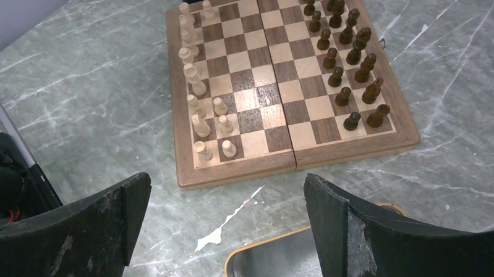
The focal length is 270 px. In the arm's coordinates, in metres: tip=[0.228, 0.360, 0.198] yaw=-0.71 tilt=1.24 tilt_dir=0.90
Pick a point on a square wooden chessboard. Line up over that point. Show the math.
Square wooden chessboard: at (258, 61)
Spot straight below the gripper: (253, 217)
Error right in the picture ≈ 0.013 m
Error up in the picture ≈ 0.204 m
Picture right, in the arm's axes = (cos(yaw), sin(yaw)) = (cos(-0.71), sin(-0.71)) = (0.758, -0.652)
Picture up, in the arm's axes = (-sin(yaw), cos(yaw)) = (0.652, 0.758)
Move = error right × picture right + error up × picture up = 0.013 × (0.758, -0.652) + 0.204 × (0.652, 0.758) = (0.143, 0.146) m
New position = tip + move = (0.228, 0.360) + (0.143, 0.146) = (0.371, 0.506) m
Distance to move = √(0.143² + 0.146²) = 0.204 m
Lined up to begin with (within 0.02 m)? 0.204 ≥ 0.02, so no
